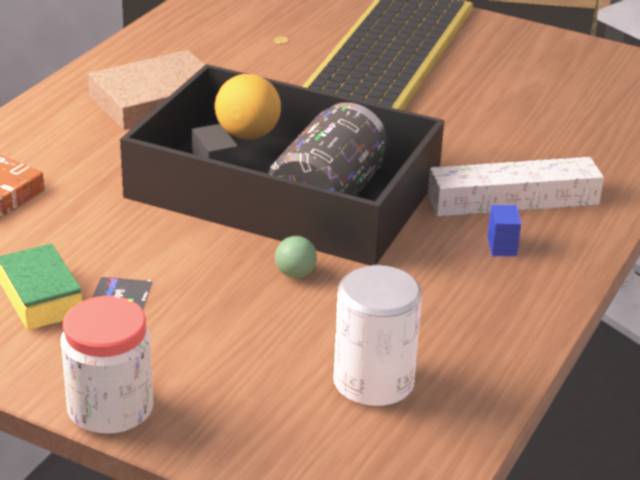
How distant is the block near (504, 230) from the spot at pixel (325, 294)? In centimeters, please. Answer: 20 cm
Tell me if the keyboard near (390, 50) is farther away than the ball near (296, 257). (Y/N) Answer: Y
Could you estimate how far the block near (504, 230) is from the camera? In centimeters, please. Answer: 144 cm
